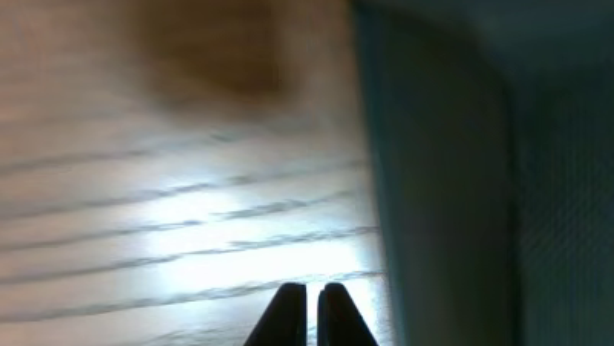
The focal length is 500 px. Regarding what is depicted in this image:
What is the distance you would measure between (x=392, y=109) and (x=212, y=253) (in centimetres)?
6.3

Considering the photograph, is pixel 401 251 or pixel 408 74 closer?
pixel 408 74

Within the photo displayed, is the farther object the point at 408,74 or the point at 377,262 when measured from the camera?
the point at 377,262

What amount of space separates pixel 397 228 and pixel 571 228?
0.05 metres

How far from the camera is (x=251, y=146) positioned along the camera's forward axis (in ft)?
0.43

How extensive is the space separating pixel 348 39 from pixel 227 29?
3.0 centimetres

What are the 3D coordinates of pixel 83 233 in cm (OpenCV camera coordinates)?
(-6.0, 1.6, 13.5)

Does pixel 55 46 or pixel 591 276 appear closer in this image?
pixel 55 46

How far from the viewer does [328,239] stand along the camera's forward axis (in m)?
0.14

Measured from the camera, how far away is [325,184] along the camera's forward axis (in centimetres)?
13.6

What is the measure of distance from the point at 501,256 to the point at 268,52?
0.09 m

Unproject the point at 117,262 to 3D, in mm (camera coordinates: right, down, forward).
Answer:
(-52, 24, 139)

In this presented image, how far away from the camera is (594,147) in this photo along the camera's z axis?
0.439ft

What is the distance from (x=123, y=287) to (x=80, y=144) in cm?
4.3

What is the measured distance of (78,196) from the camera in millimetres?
131

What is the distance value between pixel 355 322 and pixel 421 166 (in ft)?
0.22

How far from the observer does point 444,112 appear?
5.07 inches

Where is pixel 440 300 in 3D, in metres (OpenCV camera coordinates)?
(0.040, 0.038, 0.153)

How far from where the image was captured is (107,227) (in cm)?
13.5

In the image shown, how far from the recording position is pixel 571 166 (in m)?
0.14

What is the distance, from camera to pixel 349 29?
0.12 metres
